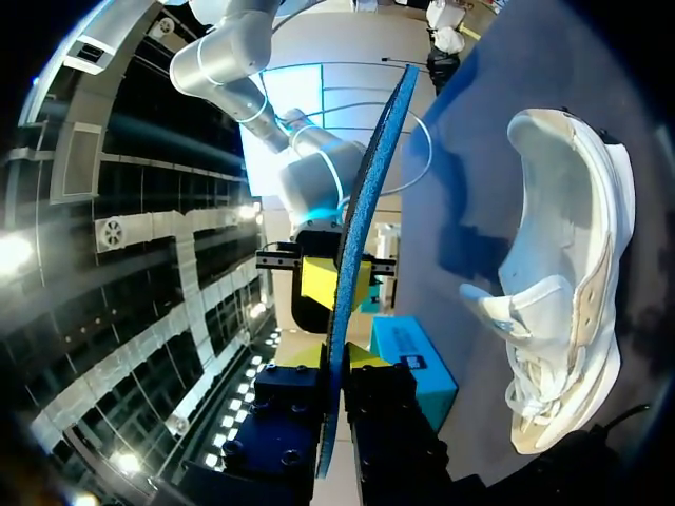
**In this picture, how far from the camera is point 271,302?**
Its depth is about 6.73 m.

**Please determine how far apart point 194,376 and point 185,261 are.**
approx 2.62 m

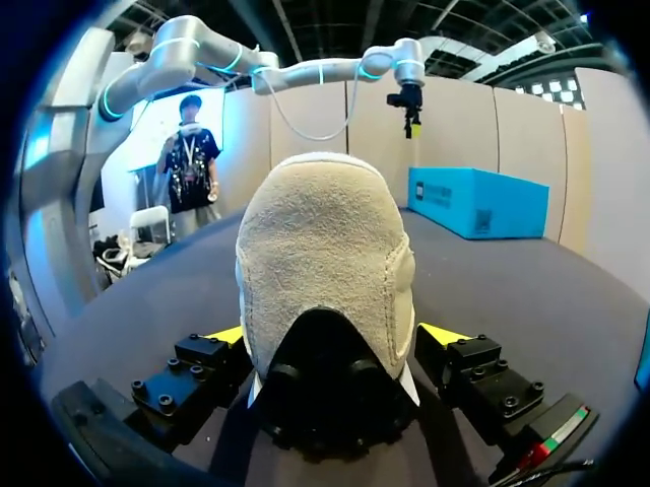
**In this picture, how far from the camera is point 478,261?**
Its depth is about 0.27 m.

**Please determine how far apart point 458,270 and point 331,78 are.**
approx 0.73 m

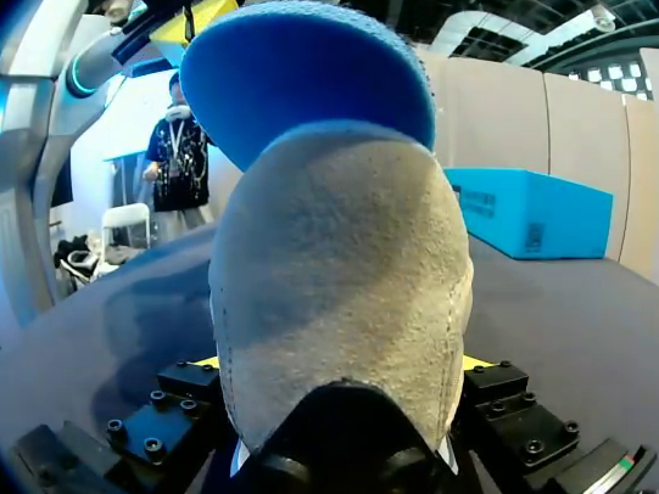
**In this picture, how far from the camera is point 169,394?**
Its depth is about 0.06 m.

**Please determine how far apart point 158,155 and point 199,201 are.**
approx 0.42 m

